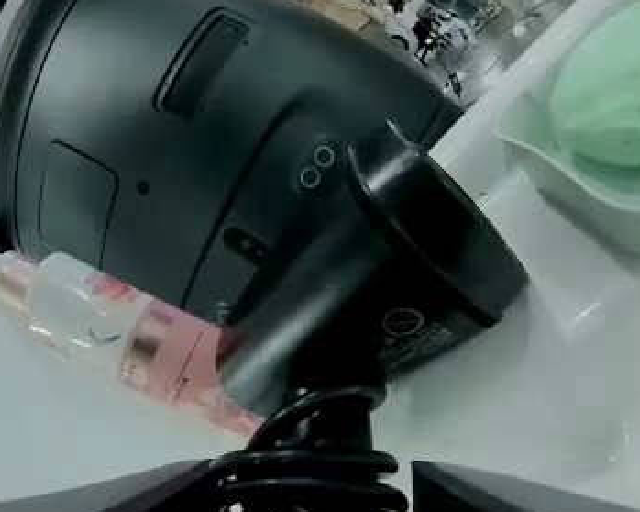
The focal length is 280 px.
Prompt: Distance, the spot at pixel <171, 283> to the pink bottle at pixel <121, 334> in millimeters? A rough figure will do.
Response: around 239mm

Prompt: Could you estimate how far the spot at pixel <68, 322> is from the camera in millimeters? A rough figure will do.
Response: around 114mm

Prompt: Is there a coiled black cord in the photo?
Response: Yes, there is.

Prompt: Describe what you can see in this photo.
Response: A black object with a coiled black cord rests on a glossy white surface, in front of a large dark grey object with recessed panels. A clear and pink bottle lies on the left, and a pale green rounded item sits in a light-coloured dish at the upper right. Part of a cluttered background shows at the top.

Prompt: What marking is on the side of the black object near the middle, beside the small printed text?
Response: A pale circle symbol with a line through it

